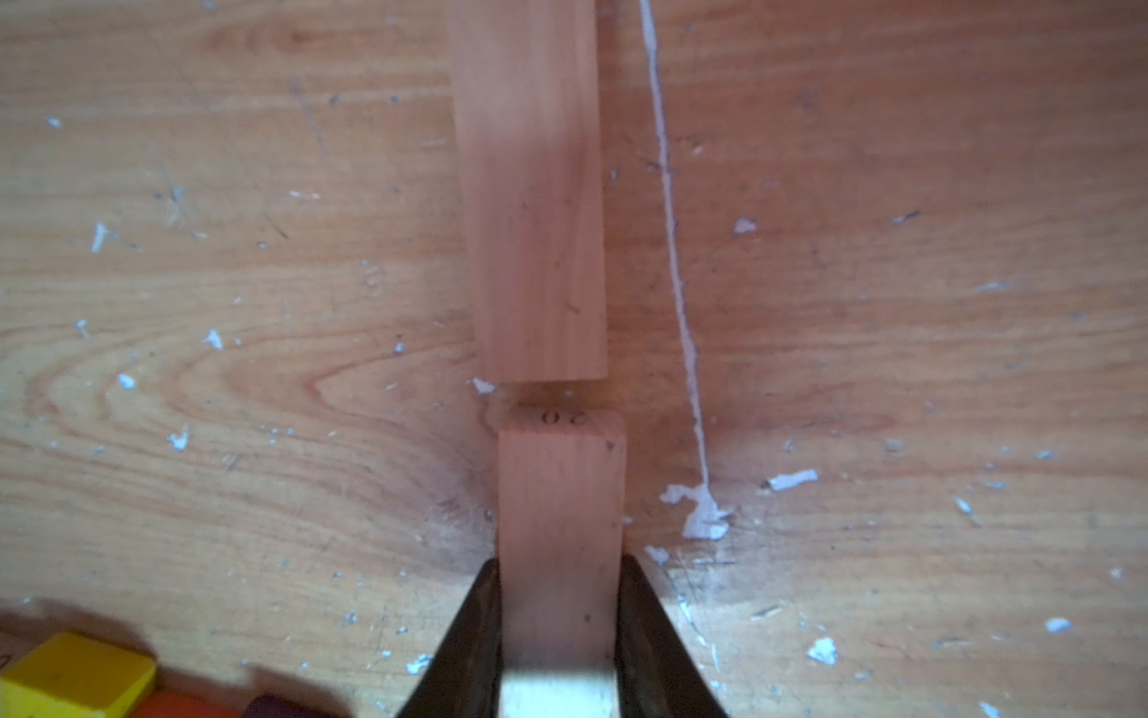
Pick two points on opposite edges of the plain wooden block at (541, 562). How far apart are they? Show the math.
Actual size ≈ 2.5 cm
Endpoints: (498, 562), (620, 563)
Apparent size = √((620 - 498)² + (563 - 562)²) = 122 px
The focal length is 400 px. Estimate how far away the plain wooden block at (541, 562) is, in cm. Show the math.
Distance = focal length × actual size / apparent size = 400 × 2.5 / 122 = 8.2 cm
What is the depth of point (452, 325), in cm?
8.9
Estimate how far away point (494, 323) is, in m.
0.076
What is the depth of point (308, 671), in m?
0.112
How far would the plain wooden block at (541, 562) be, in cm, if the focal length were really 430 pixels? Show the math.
Distance = focal length × actual size / apparent size = 430 × 2.5 / 122 = 8.8 cm
